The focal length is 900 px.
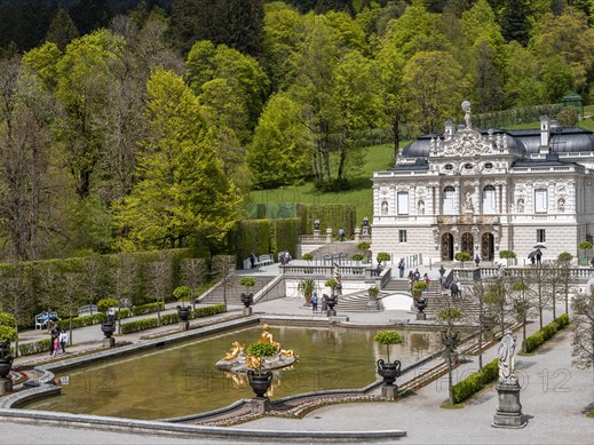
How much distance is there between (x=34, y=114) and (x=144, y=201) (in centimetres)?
912

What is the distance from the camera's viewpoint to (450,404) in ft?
94.9

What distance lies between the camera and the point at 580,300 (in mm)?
35555

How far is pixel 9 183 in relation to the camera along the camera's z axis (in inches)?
2085

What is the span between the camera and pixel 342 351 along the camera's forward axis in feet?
133

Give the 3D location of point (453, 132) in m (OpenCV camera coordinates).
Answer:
(12.28, -7.08, 70.55)

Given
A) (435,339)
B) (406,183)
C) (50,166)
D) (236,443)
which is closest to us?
(236,443)

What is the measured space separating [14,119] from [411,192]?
98.8 ft

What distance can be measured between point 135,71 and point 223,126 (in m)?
11.5

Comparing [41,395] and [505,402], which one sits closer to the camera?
[505,402]

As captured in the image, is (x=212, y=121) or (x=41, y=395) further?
(x=212, y=121)

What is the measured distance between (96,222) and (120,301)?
10.6 metres

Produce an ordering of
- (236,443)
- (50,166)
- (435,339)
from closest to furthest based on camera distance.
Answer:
(236,443), (435,339), (50,166)

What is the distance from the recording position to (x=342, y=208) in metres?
79.4

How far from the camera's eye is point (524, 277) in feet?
164

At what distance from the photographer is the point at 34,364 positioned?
36.9m

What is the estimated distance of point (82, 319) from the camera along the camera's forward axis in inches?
1867

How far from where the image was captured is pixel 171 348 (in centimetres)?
4269

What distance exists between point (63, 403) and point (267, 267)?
38049 mm

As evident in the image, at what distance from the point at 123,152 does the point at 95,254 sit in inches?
390

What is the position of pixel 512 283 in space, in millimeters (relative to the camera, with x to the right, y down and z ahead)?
(11327, 3193, 47430)

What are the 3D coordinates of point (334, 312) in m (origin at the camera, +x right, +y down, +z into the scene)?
(2.10, 5.04, 50.19)
